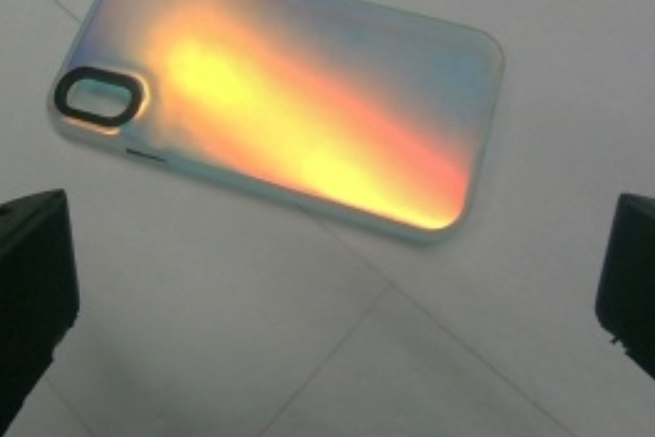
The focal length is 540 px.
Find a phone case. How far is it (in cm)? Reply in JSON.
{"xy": [281, 93], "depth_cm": 18.2}
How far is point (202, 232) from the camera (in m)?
0.176
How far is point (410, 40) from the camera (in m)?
0.186
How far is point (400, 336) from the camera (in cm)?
15.9
